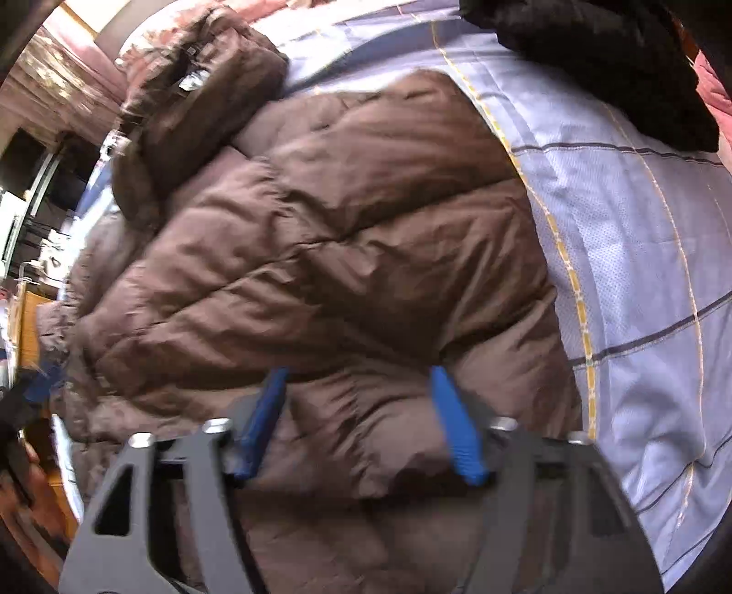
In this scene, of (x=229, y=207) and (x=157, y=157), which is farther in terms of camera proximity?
(x=157, y=157)

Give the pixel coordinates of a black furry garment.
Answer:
[608, 58]

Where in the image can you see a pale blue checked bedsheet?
(640, 238)

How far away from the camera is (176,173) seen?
197mm

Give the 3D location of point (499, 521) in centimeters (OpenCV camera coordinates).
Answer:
(2.8, 4.5, 3.9)

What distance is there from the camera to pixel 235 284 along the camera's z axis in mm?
113

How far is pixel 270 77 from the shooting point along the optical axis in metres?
0.221

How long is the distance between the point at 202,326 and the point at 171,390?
0.039 metres

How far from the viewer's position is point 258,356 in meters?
0.112

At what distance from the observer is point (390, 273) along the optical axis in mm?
108

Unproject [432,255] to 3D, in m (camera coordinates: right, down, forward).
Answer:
(0.027, -0.017, 0.106)

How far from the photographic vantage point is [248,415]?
0.077m

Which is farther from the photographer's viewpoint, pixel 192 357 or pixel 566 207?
pixel 566 207

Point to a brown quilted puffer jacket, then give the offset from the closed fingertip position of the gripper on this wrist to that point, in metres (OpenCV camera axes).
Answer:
(348,238), offset (-0.007, -0.061, -0.015)

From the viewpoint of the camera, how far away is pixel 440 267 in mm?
106

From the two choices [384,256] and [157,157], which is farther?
[157,157]

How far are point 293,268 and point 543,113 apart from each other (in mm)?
218

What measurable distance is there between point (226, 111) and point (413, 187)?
0.215m

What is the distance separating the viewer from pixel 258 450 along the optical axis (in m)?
0.069

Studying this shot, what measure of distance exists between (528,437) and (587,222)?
0.453 ft
